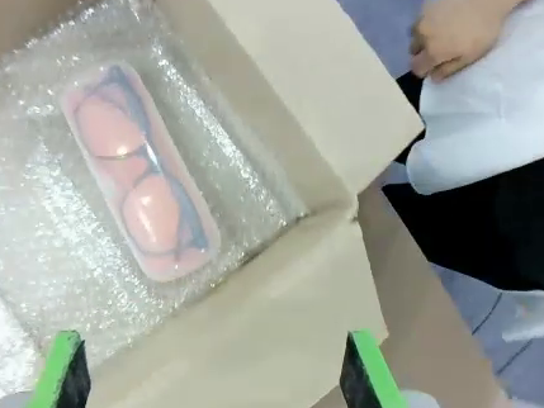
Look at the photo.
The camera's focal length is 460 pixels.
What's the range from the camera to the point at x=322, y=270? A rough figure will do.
Depth: 27 centimetres.

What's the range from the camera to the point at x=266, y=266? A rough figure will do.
Depth: 29 centimetres.

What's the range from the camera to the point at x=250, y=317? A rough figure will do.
Depth: 25 centimetres.

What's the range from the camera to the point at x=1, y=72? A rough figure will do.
Depth: 30 centimetres.

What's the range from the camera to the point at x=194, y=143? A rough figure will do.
Depth: 33 centimetres.

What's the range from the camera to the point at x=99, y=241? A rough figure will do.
Depth: 31 centimetres.

